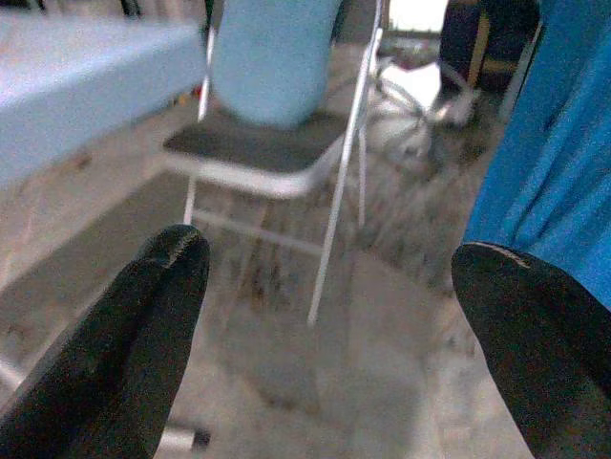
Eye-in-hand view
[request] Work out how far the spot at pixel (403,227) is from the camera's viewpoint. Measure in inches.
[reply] approx. 47.9 in
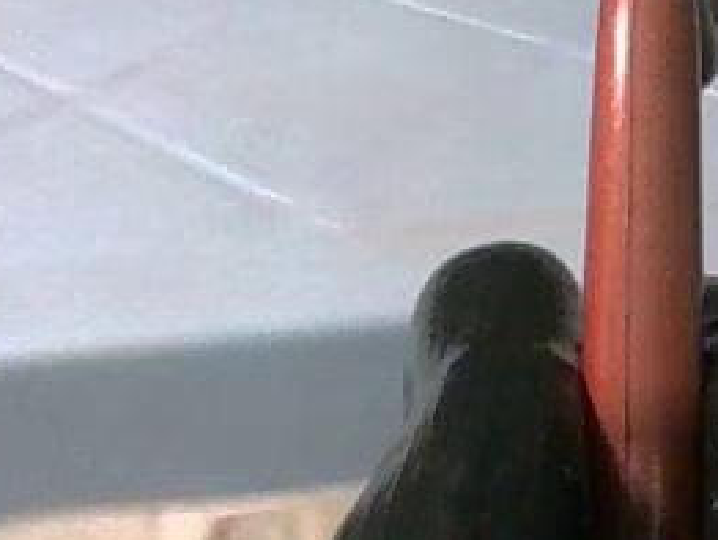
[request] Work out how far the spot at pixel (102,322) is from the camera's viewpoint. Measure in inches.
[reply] approx. 8.9 in
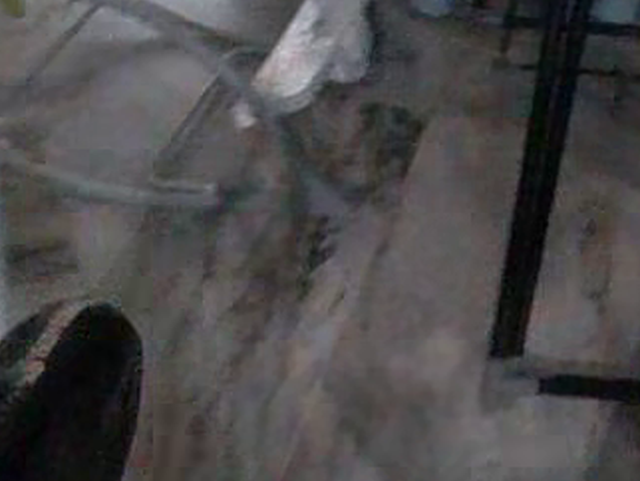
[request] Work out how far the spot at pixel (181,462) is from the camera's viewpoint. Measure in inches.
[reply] approx. 31.2 in
